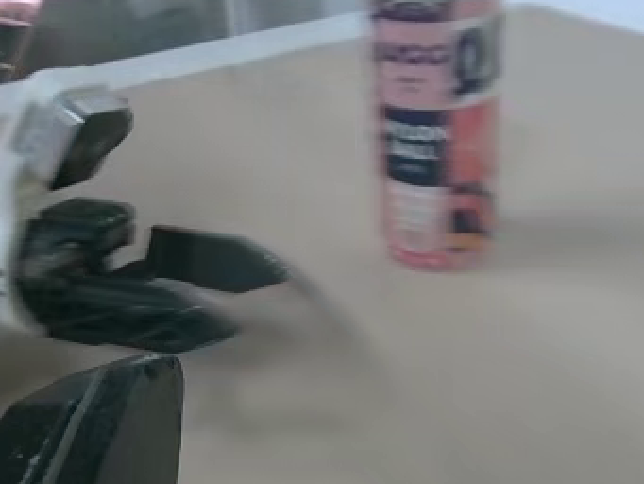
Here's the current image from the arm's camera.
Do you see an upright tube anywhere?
yes
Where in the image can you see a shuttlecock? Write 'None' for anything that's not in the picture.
None
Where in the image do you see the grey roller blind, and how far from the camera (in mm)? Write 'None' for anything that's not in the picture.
None
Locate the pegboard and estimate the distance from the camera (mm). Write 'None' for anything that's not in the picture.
None
